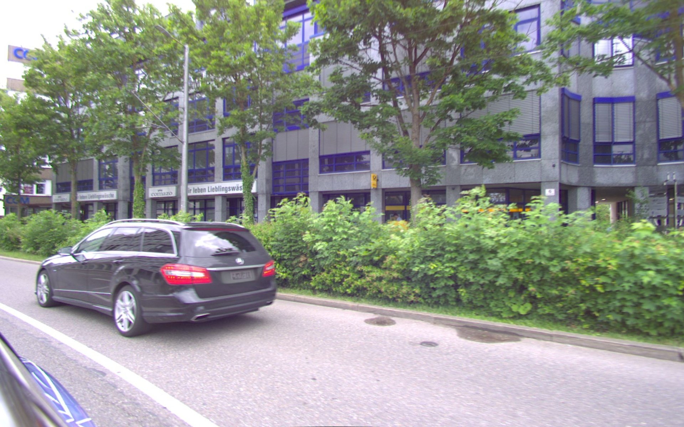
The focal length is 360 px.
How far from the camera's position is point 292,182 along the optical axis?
2111 cm

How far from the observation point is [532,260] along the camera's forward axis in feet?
16.2

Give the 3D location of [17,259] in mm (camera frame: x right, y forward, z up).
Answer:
(-12137, 13503, -1735)

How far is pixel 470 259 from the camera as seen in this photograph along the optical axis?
5416 millimetres

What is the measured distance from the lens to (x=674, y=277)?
4094 millimetres

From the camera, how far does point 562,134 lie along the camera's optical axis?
14716mm

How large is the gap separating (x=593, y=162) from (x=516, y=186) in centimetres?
325

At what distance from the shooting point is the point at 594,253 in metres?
4.55

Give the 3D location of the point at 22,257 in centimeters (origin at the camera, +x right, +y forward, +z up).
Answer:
(-1218, 1379, -170)

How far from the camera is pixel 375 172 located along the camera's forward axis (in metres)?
17.8

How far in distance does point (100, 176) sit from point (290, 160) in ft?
66.1

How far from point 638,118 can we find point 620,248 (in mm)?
15553

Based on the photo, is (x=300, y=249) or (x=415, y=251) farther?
(x=415, y=251)

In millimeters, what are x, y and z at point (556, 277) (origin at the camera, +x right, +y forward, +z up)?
(2947, 4770, -847)

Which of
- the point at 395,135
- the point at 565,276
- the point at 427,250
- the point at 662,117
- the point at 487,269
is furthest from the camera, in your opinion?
the point at 662,117

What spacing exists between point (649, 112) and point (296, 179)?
673 inches

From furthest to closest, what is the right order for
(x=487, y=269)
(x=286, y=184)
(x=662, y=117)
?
(x=286, y=184) → (x=662, y=117) → (x=487, y=269)

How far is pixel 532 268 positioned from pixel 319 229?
4190 millimetres

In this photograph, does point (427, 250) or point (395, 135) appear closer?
point (427, 250)

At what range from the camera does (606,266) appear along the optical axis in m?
4.49

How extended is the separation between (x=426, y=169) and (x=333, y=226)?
599 cm

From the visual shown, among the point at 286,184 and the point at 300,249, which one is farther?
the point at 286,184

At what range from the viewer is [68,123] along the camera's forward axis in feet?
78.4
